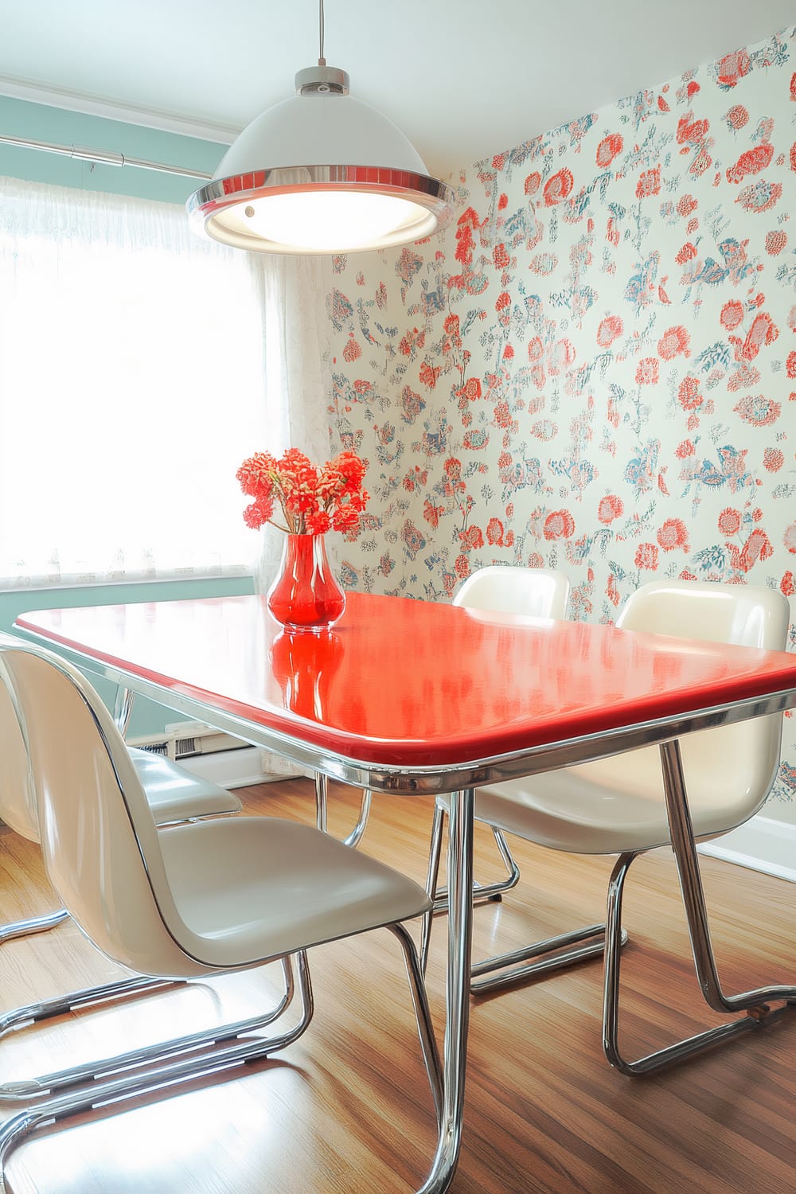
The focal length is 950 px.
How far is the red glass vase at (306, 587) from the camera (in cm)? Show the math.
Edge pixels: (305, 534), (305, 629)
Physical size: about 19.6 cm
Size in the image = 629 - 534 = 95 px
Depth = focal length * physical size / size in the image = 950 * 19.6 / 95 = 196.0 cm
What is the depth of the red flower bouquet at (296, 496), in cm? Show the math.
Edge pixels: (240, 487), (369, 496)
Physical size: about 26.5 cm
Size in the image = sqrt((369 - 240)^2 + (496 - 487)^2) = 129 px
Depth = focal length * physical size / size in the image = 950 * 26.5 / 129 = 195.2 cm
